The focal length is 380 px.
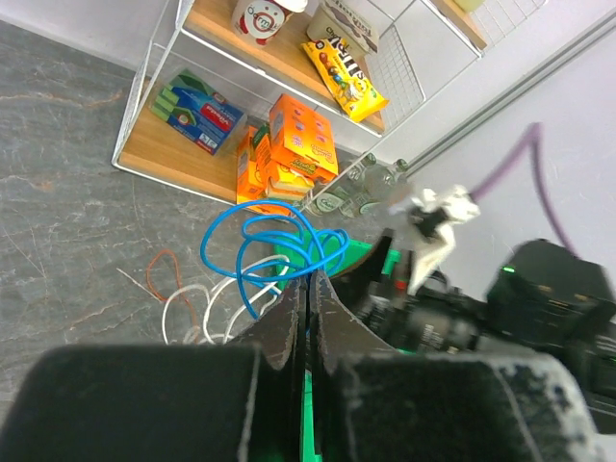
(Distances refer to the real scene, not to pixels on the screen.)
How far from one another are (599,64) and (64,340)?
1.065 metres

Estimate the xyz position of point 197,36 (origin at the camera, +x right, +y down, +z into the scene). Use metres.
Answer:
(-0.122, -0.206, 0.393)

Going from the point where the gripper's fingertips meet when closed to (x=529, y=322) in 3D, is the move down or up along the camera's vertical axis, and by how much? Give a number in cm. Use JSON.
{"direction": "down", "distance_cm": 4.2}

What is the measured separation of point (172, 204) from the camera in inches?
22.07

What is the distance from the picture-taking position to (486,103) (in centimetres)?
94.9

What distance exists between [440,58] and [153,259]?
2.293 ft

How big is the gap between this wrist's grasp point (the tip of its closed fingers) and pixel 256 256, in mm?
474

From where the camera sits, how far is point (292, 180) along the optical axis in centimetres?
60.0

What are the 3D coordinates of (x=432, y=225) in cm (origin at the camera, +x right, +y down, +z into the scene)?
(8.3, -0.4, 26.3)

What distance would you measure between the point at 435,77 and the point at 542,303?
73.3 cm

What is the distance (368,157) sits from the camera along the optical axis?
25.36 inches

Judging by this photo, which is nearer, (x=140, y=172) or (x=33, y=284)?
(x=33, y=284)

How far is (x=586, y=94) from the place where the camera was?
802mm

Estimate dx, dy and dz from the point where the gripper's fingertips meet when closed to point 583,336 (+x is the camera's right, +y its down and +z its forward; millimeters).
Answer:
(186, 52, 104)

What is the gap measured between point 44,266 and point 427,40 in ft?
2.484

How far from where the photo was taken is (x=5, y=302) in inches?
15.05

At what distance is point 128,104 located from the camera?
59.0 cm

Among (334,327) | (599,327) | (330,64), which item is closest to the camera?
(334,327)

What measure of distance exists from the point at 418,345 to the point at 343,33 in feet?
1.385

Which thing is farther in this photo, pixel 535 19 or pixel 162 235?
pixel 535 19

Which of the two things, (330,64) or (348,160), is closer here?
(330,64)

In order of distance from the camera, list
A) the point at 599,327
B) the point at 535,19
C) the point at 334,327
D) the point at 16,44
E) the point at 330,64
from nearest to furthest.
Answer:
the point at 334,327
the point at 599,327
the point at 330,64
the point at 16,44
the point at 535,19

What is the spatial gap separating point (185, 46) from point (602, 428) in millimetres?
680

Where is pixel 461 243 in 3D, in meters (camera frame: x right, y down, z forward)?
(0.381, 0.029, 0.971)

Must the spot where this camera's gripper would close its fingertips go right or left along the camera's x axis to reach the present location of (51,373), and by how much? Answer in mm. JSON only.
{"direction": "left", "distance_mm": 20}

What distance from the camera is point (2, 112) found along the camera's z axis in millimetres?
470

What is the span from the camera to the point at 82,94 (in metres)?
0.553
